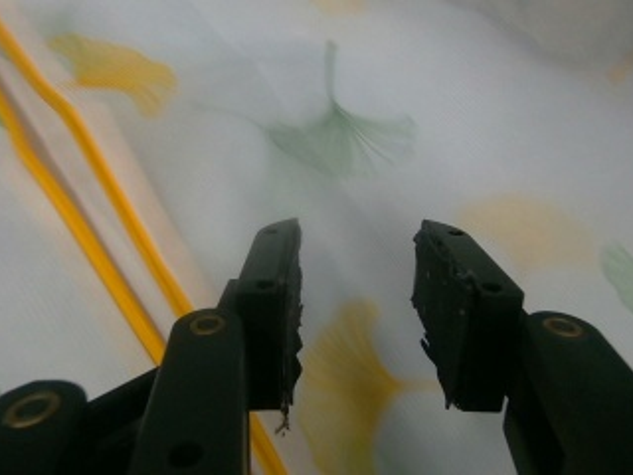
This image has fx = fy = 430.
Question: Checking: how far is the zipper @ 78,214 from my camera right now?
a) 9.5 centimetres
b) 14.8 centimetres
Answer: b) 14.8 centimetres

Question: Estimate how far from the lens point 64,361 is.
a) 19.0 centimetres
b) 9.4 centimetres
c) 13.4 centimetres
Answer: c) 13.4 centimetres

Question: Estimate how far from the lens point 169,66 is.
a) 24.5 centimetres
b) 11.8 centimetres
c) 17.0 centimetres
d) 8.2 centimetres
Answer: c) 17.0 centimetres

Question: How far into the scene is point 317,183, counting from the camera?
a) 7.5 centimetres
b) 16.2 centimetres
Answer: b) 16.2 centimetres

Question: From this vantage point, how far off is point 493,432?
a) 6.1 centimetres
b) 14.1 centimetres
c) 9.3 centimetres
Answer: b) 14.1 centimetres

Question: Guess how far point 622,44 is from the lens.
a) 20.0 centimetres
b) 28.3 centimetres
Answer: a) 20.0 centimetres

